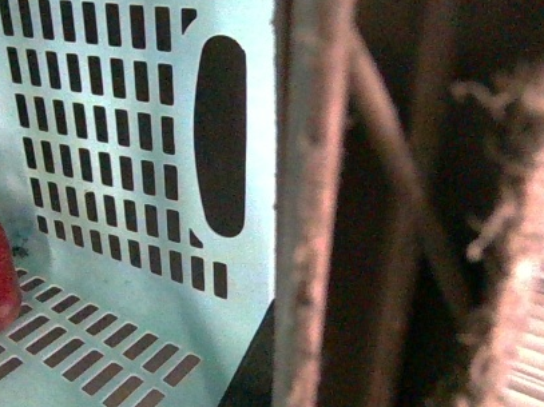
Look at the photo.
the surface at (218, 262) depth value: 26.6 cm.
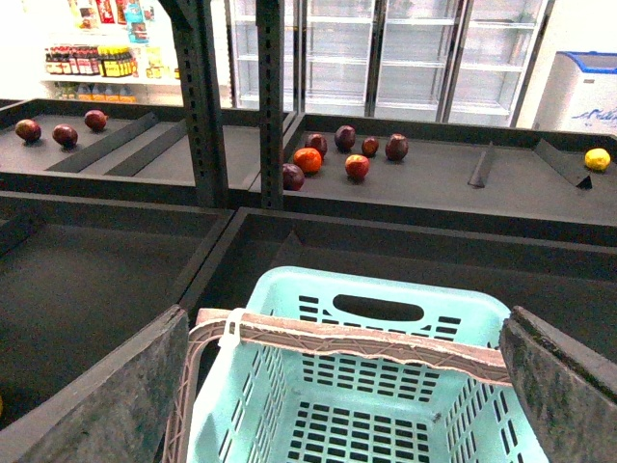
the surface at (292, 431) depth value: 49.1 cm.
